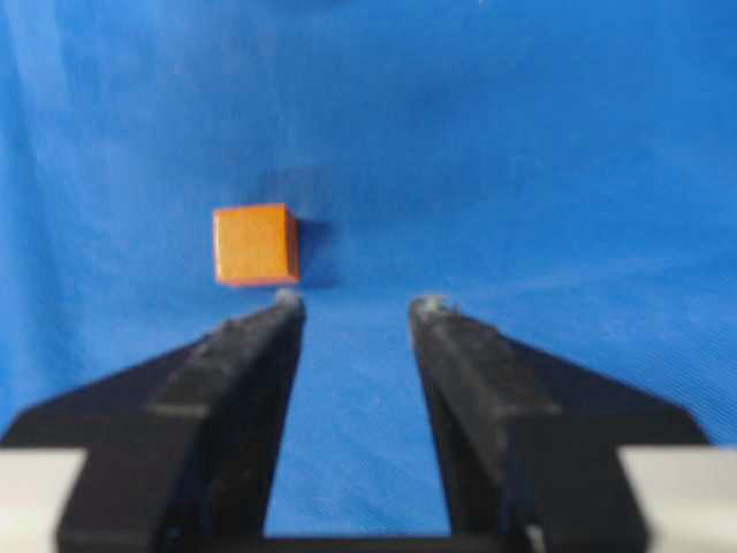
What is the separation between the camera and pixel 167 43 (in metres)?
0.290

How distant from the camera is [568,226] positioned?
10.86 inches

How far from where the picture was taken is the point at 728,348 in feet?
0.887

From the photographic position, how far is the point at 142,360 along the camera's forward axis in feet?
0.919

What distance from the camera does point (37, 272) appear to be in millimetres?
284

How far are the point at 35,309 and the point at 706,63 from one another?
0.880ft

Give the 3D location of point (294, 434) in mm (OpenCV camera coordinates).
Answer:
(-26, 54, 275)

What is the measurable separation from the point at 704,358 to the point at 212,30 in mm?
222

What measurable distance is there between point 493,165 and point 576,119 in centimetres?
3.5

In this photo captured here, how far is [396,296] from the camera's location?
27.7 centimetres

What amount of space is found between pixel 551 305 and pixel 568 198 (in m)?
0.040

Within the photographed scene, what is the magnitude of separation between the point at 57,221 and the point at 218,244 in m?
0.074

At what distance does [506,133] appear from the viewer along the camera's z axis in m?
0.280

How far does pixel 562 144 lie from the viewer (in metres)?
0.278

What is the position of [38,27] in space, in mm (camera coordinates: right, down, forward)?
(-128, -102, 293)

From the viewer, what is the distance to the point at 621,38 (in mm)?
281

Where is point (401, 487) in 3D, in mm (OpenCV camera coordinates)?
(14, 73, 272)

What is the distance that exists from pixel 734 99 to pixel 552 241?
0.086 meters
